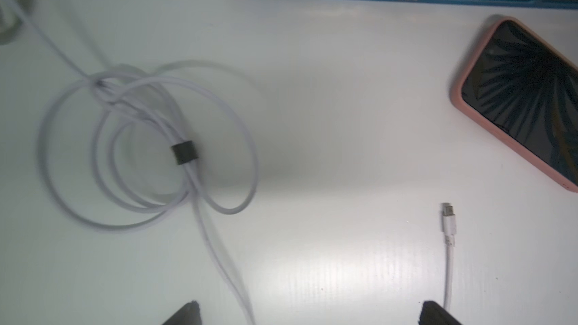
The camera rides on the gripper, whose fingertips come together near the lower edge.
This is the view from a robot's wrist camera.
[request] Going 22 cm along the direction the fingers point: short of the phone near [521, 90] still?
a: Yes b: No
[reply] b
[request] Gripper-to-phone alignment offset, please.
a: left 17.2 cm, up 6.6 cm b: right 17.2 cm, down 6.6 cm c: left 17.2 cm, down 6.6 cm d: right 17.2 cm, up 6.6 cm
[reply] d
